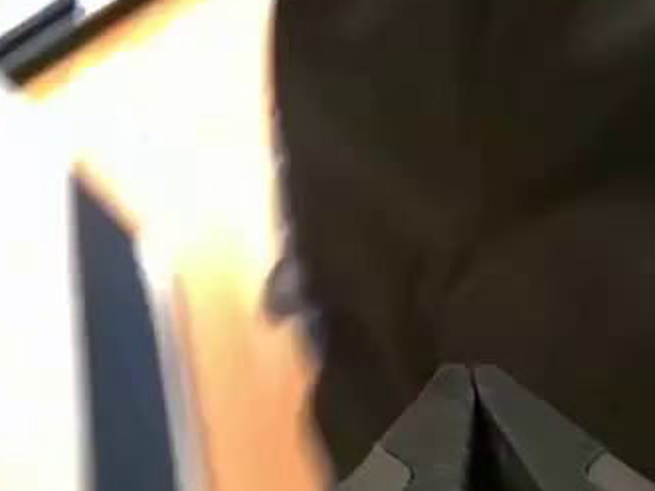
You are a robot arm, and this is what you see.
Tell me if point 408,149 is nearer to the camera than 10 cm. No.
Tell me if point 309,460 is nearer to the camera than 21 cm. No.
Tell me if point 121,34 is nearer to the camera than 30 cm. No.
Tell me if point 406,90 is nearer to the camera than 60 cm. Yes.
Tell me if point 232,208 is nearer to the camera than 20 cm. No.
